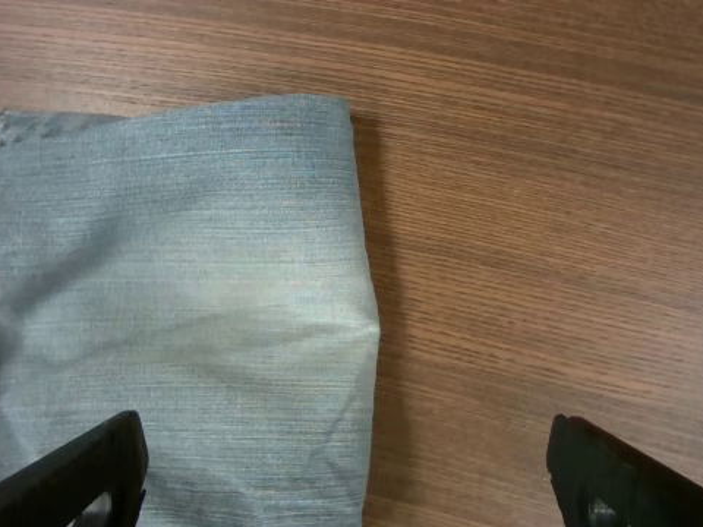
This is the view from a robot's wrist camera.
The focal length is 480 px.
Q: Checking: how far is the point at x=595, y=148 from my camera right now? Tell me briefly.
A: Measured from the camera, the point at x=595, y=148 is 23.6cm away.
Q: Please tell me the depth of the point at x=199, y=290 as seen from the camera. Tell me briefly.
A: From the lens, the point at x=199, y=290 is about 24.4cm away.
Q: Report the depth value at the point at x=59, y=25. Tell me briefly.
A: The camera depth at the point at x=59, y=25 is 25.9cm.
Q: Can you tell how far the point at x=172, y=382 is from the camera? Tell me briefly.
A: The camera depth at the point at x=172, y=382 is 25.0cm.
